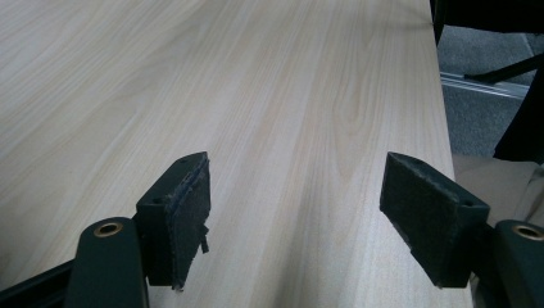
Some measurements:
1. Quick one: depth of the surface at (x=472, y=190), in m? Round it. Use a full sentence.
Measured from the camera, the surface at (x=472, y=190) is 0.27 m away.
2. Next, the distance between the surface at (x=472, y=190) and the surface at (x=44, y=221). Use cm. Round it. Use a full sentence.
The vector from the surface at (x=472, y=190) to the surface at (x=44, y=221) has a length of 34 cm.
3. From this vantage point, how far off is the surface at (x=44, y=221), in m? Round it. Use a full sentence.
The surface at (x=44, y=221) has a depth from the camera of 0.16 m.
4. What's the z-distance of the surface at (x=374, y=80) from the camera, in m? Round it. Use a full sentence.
The range from the camera to the surface at (x=374, y=80) is 0.23 m.
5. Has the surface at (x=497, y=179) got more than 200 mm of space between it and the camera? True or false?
true
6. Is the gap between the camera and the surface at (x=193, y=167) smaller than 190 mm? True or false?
true
